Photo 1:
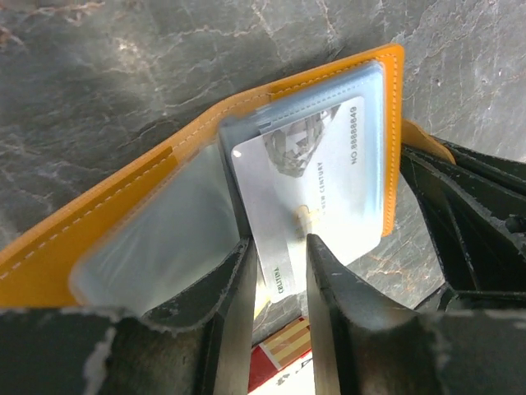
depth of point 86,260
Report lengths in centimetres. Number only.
11.1
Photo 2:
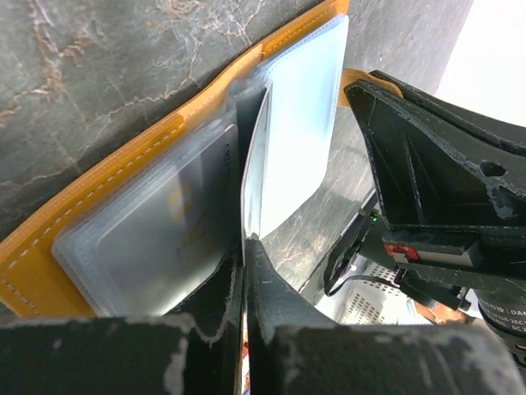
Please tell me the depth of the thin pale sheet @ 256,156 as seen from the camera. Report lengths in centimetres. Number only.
13.7
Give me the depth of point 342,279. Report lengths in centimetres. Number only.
47.7
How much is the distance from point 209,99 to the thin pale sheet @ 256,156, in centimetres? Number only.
3.4
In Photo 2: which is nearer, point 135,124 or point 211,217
point 135,124
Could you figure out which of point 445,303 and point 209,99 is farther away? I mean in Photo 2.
point 445,303
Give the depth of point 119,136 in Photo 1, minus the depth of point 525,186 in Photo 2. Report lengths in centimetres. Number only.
-3.5
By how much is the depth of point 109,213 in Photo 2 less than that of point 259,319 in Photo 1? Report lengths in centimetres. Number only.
10.3
